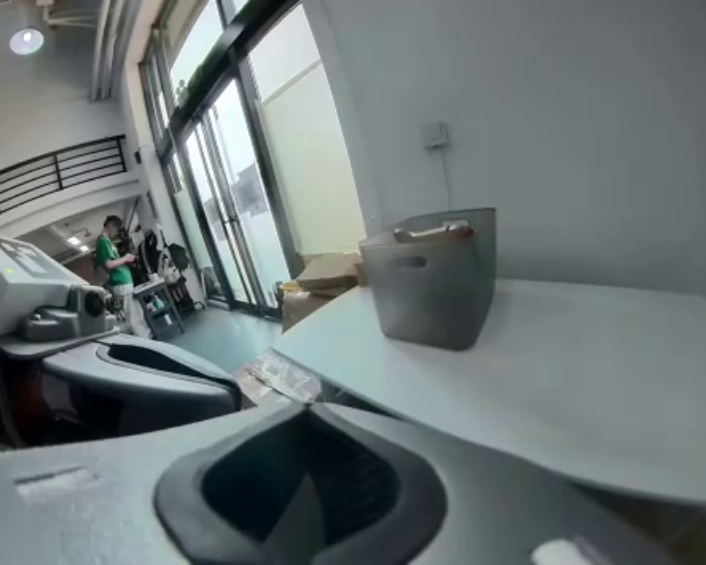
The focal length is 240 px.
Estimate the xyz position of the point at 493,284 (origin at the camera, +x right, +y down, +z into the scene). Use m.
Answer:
(0.384, 0.006, 0.632)

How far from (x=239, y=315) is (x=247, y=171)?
71.02 inches

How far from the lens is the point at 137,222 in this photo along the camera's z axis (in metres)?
3.26

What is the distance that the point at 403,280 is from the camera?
490 mm

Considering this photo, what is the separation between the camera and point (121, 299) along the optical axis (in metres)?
2.15

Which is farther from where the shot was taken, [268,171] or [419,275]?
[268,171]

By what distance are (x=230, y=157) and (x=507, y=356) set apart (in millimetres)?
2572

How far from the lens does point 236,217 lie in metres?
2.28

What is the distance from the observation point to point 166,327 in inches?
101.24

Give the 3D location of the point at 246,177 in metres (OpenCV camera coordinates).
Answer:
(-0.963, -0.983, 1.980)

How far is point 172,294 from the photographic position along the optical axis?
118.61 inches

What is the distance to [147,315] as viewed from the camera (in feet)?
7.80

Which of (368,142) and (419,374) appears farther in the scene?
(368,142)

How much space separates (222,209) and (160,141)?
2.10 m

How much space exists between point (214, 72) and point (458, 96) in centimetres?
223.0

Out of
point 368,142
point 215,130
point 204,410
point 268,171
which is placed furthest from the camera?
point 215,130

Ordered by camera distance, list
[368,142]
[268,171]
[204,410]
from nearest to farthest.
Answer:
[204,410], [368,142], [268,171]

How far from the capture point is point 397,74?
2.528 ft

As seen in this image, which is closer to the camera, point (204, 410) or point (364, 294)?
point (204, 410)

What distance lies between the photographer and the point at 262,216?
206.1 cm

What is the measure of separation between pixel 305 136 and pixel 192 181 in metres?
2.09

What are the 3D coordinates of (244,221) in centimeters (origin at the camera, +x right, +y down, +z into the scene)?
(-109.3, -63.9, 225.3)

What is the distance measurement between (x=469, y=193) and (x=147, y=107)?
4899 millimetres
